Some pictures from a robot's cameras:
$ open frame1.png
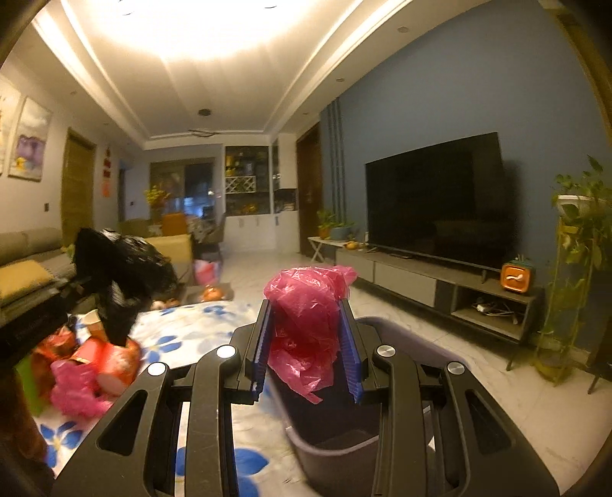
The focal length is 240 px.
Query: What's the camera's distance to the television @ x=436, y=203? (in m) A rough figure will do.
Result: 1.5 m.
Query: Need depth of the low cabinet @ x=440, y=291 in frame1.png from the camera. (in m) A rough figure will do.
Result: 1.2 m.
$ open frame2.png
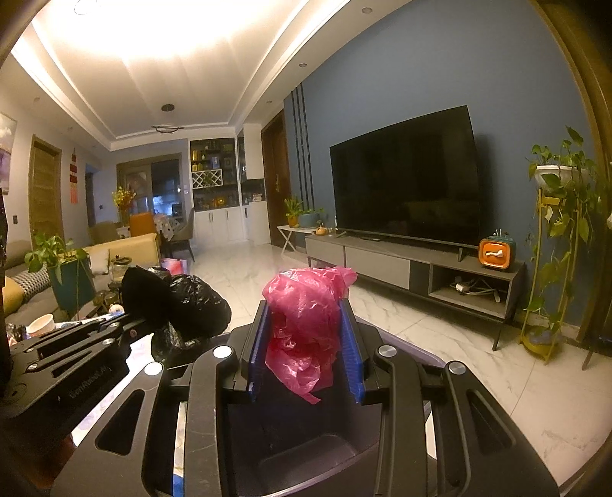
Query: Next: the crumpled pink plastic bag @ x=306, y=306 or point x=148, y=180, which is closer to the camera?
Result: The crumpled pink plastic bag @ x=306, y=306.
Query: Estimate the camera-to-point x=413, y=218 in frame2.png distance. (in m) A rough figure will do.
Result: 1.5 m.
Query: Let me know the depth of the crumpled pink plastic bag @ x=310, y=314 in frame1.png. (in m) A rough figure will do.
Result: 0.1 m.
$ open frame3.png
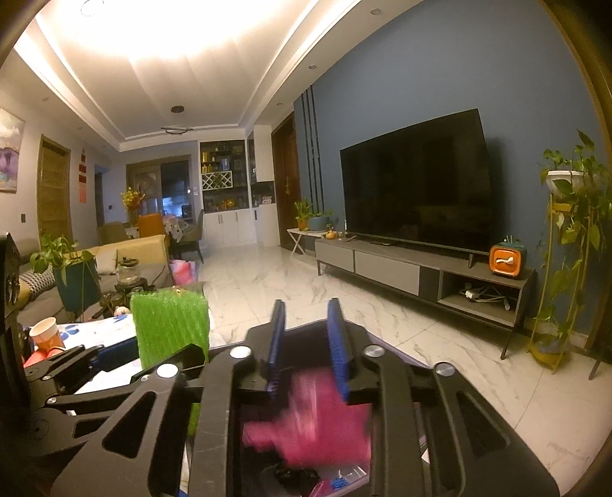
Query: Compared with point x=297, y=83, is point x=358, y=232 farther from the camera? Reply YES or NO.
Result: NO.
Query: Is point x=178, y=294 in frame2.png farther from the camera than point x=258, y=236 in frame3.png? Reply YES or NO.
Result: NO.
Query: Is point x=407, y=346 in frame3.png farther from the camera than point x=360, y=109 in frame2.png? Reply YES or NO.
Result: NO.
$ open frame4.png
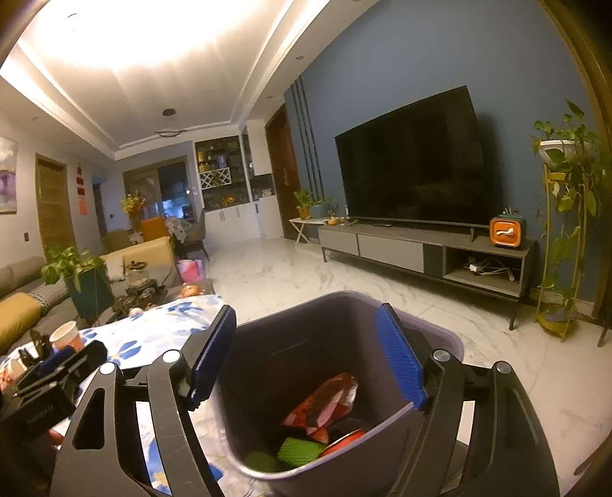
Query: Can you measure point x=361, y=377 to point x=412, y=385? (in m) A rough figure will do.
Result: 0.3 m.
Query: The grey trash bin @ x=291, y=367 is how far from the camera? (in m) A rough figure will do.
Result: 0.3 m.
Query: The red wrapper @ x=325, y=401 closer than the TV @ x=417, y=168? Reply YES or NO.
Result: YES.
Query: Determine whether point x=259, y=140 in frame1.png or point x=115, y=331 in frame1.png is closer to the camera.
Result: Point x=115, y=331 in frame1.png.
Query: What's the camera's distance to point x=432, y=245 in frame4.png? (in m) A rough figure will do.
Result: 1.2 m.
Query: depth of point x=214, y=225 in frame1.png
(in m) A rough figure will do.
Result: 4.8 m.
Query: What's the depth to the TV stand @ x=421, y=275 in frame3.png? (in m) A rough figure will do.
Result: 1.3 m.
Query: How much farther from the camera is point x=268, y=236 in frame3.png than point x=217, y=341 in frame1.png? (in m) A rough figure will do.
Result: 4.3 m.
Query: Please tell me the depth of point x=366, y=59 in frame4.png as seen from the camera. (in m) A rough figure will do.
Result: 1.6 m.
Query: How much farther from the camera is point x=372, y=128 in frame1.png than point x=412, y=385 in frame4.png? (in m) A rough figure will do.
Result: 2.2 m.
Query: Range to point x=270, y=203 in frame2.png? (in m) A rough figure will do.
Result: 4.5 m.
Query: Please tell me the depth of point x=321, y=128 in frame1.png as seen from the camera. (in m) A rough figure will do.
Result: 3.4 m.
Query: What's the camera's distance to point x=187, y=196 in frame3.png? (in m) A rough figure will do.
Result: 4.5 m.
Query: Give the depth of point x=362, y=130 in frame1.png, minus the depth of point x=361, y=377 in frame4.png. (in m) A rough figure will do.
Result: 2.1 m.
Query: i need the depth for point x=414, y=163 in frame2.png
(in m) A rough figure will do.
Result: 1.4 m.
